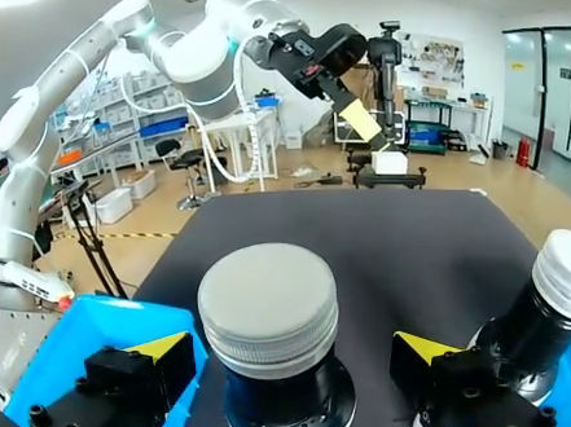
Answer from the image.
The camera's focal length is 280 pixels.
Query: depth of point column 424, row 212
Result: Maybe 19.2 in.
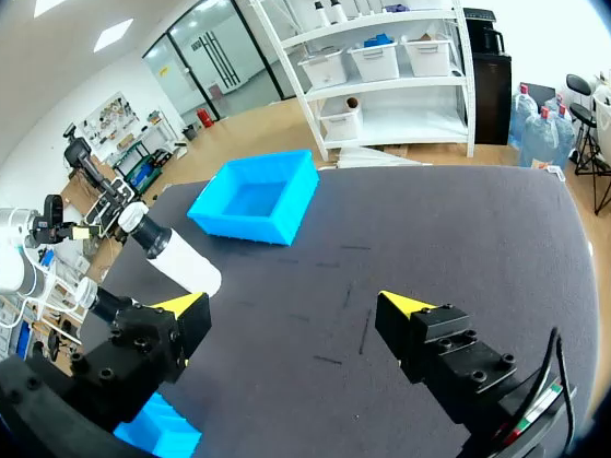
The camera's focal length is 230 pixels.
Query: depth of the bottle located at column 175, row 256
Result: Maybe 11.6 in.
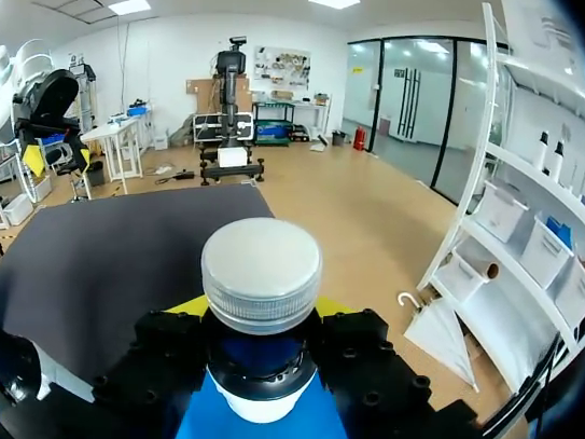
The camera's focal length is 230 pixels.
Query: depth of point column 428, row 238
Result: Maybe 72.0 in.
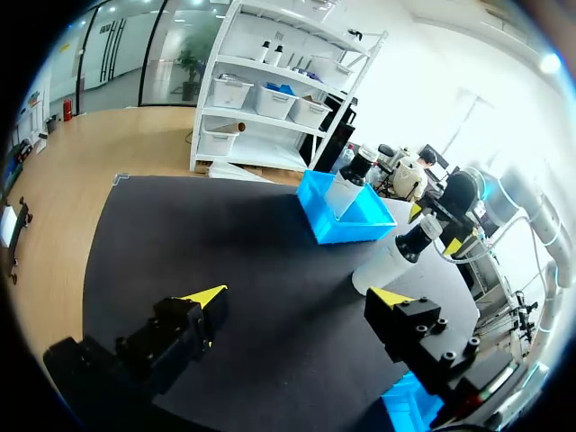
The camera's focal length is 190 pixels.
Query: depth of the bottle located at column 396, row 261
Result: Maybe 11.1 in.
